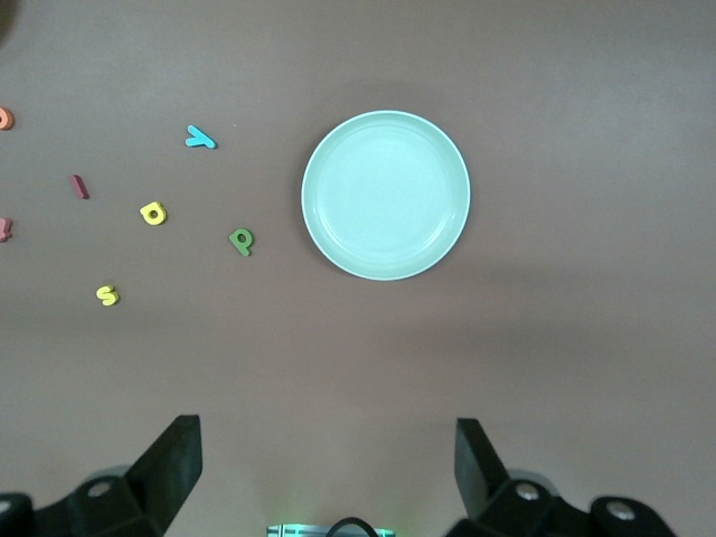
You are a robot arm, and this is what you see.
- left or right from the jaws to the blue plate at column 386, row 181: right
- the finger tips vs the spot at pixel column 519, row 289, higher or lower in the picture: lower
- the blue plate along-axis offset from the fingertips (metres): 0.376
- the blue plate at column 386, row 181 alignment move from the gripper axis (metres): 0.045 to the right, 0.124 up
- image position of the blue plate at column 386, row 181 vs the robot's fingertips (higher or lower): higher
